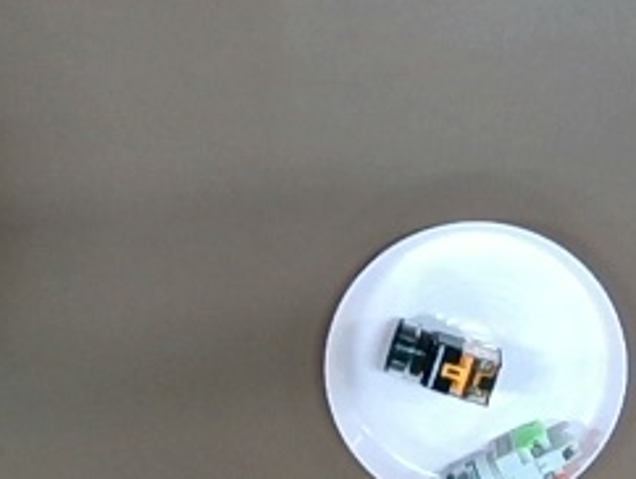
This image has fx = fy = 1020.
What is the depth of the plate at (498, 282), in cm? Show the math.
Physical span ≈ 18.4 cm
Edge pixels: (327, 368), (626, 368)
Span in the image = 626 - 327 = 299 px
Depth = focal length * physical span / span in the image = 1020 * 18.4 / 299 = 62.8 cm
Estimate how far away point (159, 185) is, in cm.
62.9
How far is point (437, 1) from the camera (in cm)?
60.9
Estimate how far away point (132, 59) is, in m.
0.619
